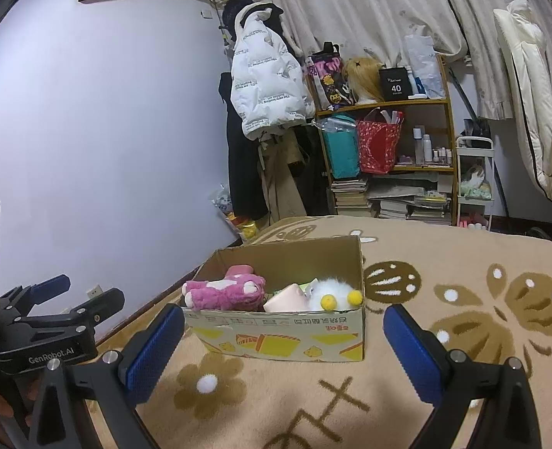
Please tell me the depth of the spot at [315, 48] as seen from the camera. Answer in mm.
It's 1113 mm away.

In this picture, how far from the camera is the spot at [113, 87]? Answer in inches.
Estimated at 34.2 in.

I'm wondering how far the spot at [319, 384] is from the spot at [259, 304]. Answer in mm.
Looks like 138 mm.

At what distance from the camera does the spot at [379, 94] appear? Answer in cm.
97.4 cm from the camera.

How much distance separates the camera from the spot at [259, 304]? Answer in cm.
Roughly 31.5 cm.

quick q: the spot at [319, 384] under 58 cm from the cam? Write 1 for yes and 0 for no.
1

